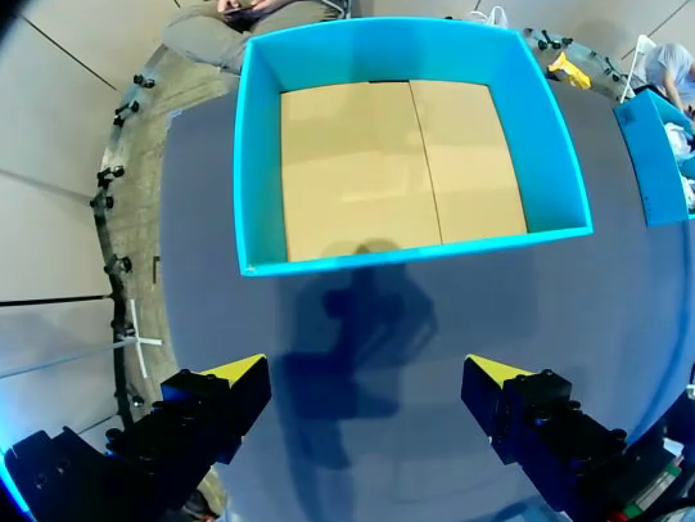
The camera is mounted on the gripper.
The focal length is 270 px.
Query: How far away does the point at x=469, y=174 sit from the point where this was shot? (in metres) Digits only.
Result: 0.355
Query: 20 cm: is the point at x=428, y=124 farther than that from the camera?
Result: Yes.
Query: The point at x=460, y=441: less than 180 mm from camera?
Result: No.
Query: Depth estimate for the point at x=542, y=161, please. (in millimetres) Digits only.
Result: 274
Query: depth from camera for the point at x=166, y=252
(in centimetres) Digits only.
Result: 38.6
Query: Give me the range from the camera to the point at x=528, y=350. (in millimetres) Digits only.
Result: 343
